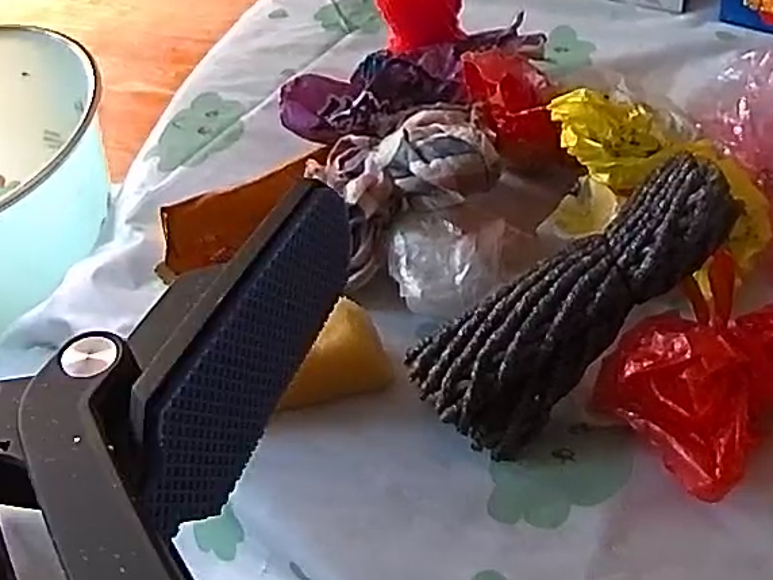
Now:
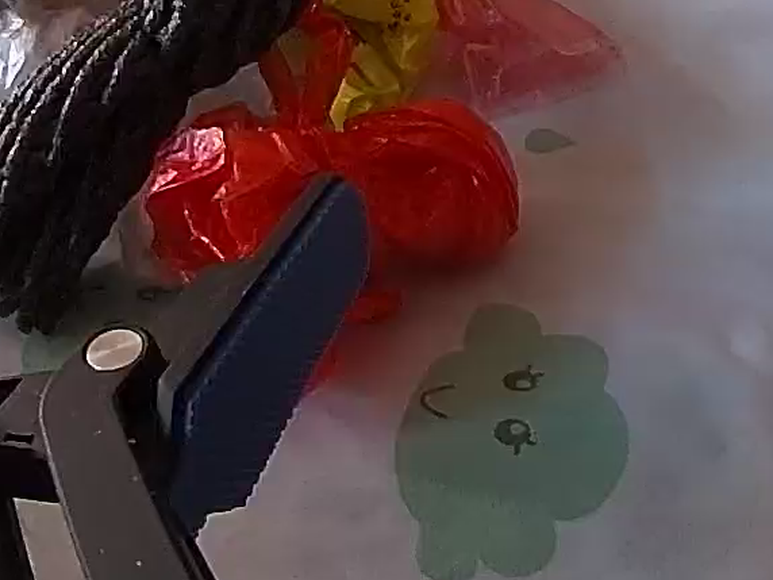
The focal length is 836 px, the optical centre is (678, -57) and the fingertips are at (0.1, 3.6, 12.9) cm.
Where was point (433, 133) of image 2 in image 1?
out of view
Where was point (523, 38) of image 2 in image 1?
out of view
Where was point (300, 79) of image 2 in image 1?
[707, 289]
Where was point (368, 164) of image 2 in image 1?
[763, 350]
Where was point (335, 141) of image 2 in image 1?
[739, 335]
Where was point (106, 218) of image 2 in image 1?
[570, 385]
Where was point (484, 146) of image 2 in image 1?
out of view
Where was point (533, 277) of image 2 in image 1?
out of view
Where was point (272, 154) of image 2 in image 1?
[719, 350]
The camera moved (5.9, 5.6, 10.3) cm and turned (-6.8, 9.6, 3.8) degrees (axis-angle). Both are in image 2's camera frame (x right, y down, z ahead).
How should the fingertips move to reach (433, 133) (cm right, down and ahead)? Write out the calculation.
In image 1: out of view, so can't triangulate
Depth ≈ 17.9 cm
Right of the camera ≈ -5.5 cm
Down from the camera ≈ 4.3 cm
Offset = (right, down, depth) - fingertips = (-5.5, 4.3, 17.9) - (0.1, 3.6, 12.9) = (-5.6, 0.7, 5.0) cm
If I closed now, would that point be between the fingertips? no
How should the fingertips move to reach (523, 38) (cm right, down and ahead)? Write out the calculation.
In image 1: out of view, so can't triangulate
Depth ≈ 24.4 cm
Right of the camera = (x - centre x) × depth / focal length = (523 - 678) × 24.4 / 836 = -4.5 cm
Down from the camera = (y - centre y) × depth / focal length = (38 - (-57)) × 24.4 / 836 = 2.8 cm
Offset = (right, down, depth) - fingertips = (-4.5, 2.8, 24.4) - (0.1, 3.6, 12.9) = (-4.6, -0.8, 11.5) cm
If I closed now, would that point be between the fingertips? no
